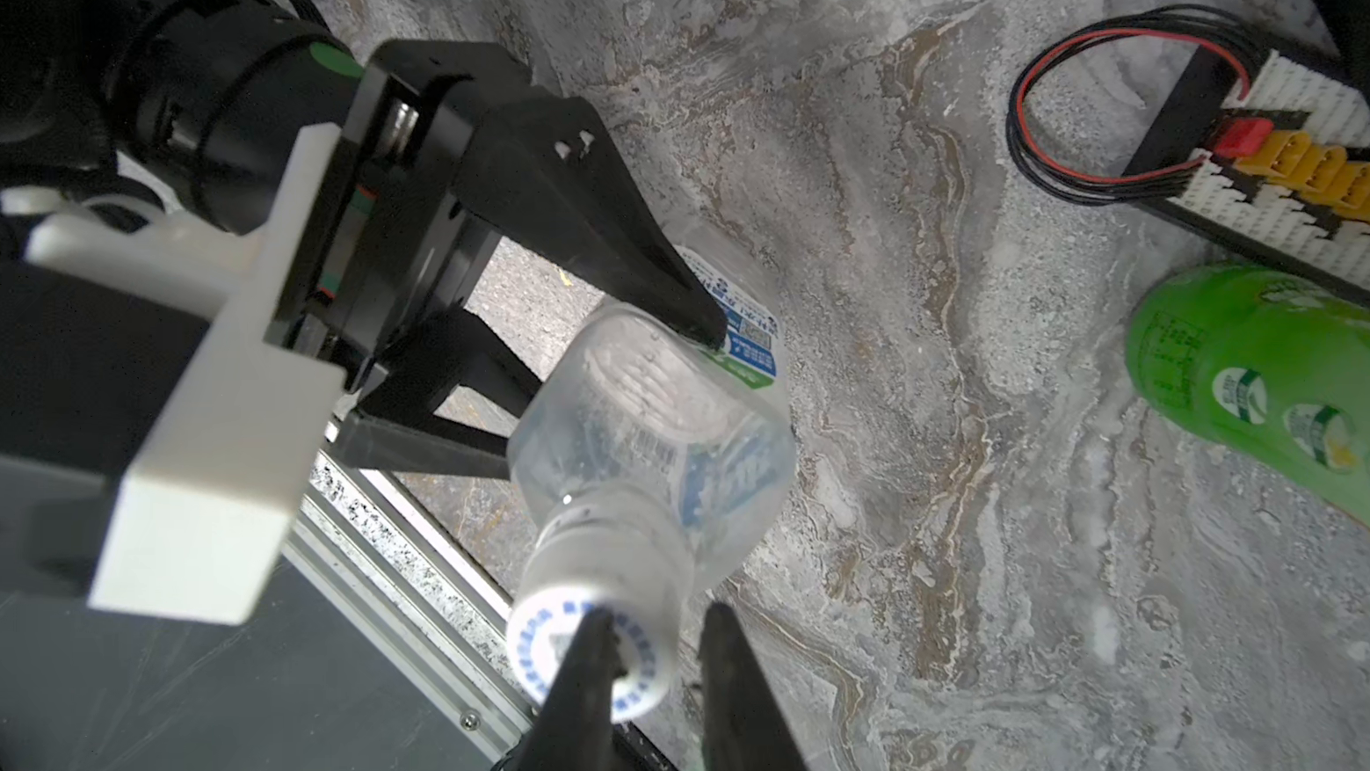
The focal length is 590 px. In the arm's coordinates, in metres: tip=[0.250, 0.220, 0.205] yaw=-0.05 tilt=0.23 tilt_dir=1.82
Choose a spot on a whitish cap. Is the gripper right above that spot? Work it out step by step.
Whitish cap: at (542, 643)
Going straight down, the gripper lands at: (668, 635)
Error right in the picture ~ -0.020 m
Error up in the picture ~ -0.002 m
Picture right, in the arm's axes = (cos(yaw), sin(yaw)) = (cos(-0.05), sin(-0.05)) = (0.999, -0.050)
Picture up, in the arm's axes = (-sin(yaw), cos(yaw)) = (0.050, 0.999)
Move = error right * picture right + error up * picture up = -0.020 * (0.999, -0.050) + (-0.002) * (0.050, 0.999) = (-0.020, -0.001) m
New position = tip + move = (0.250, 0.220) + (-0.020, -0.001) = (0.230, 0.219) m
Length of the move = sqrt((-0.020)**2 + (-0.001)**2) = 0.02002 m
Lined up (within 0.02 m)? 0.02002 >= 0.02, so no
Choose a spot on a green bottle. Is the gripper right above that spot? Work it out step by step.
Green bottle: at (1307, 427)
Going straight down, the gripper lands at: (668, 635)
Error right in the picture ~ 0.192 m
Error up in the picture ~ -0.005 m (measured parallel to the ground, though from here the point appears above the landing spot)
Picture right, in the arm's axes = (cos(yaw), sin(yaw)) = (cos(-0.05), sin(-0.05)) = (0.999, -0.050)
Picture up, in the arm's axes = (-sin(yaw), cos(yaw)) = (0.050, 0.999)
Move = error right * picture right + error up * picture up = 0.192 * (0.999, -0.050) + (-0.005) * (0.050, 0.999) = (0.192, -0.015) m
New position = tip + move = (0.250, 0.220) + (0.192, -0.015) = (0.442, 0.205) m
Length of the move = sqrt(0.192**2 + (-0.015)**2) = 0.193 m
Lined up (within 0.02 m)? 0.193 >= 0.02, so no
